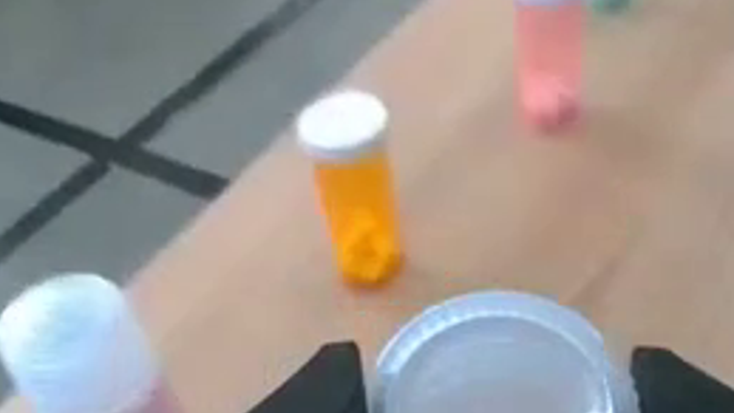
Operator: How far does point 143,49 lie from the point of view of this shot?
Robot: I'd estimate 8.0 feet.
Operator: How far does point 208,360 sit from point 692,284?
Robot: Somewhere around 0.5 feet.
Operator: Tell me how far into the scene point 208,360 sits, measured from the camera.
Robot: Its depth is about 0.9 feet.
